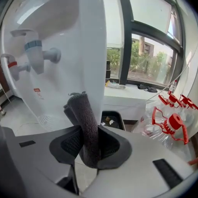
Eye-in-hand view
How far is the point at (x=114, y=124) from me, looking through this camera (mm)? Approx. 523mm
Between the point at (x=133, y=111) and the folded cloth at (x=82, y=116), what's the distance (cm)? Approx. 59.2cm
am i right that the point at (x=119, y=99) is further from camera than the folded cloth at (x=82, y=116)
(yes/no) Yes
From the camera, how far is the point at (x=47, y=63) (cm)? Approx. 8.1cm
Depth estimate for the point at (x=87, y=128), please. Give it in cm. Approx. 8.7cm
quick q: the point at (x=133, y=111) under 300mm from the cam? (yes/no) No
